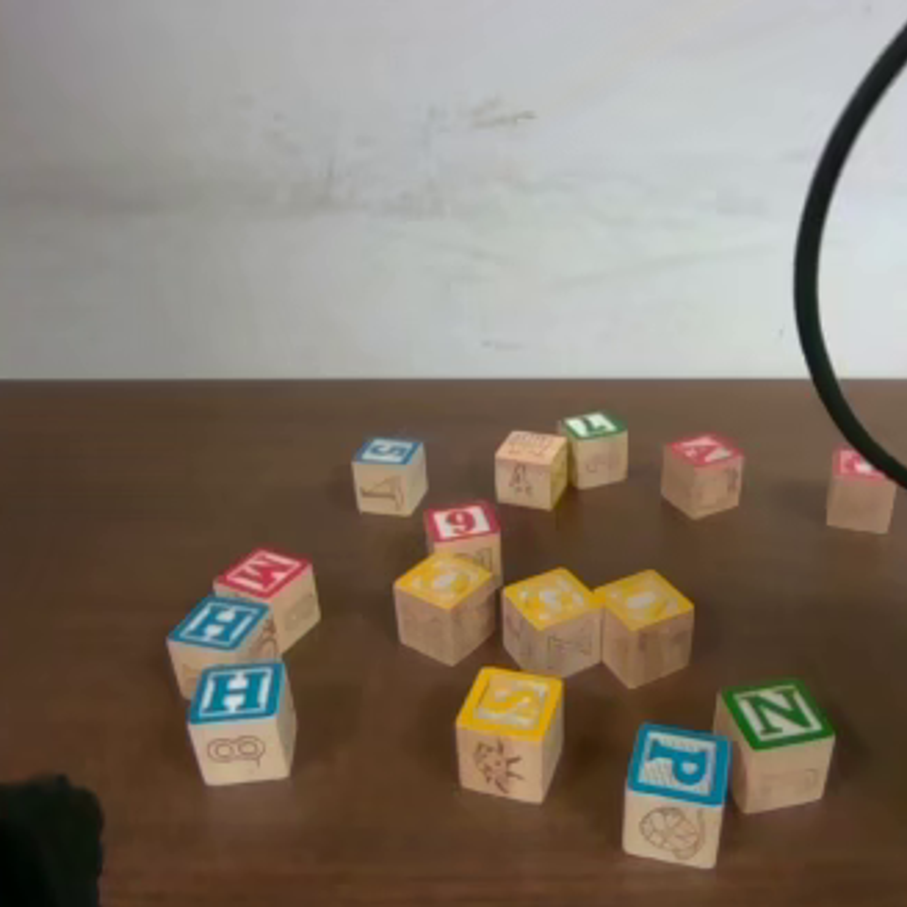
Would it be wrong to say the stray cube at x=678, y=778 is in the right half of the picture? no
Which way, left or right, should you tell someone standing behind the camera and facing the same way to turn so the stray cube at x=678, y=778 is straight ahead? right
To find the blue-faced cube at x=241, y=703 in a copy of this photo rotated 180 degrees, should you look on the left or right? right
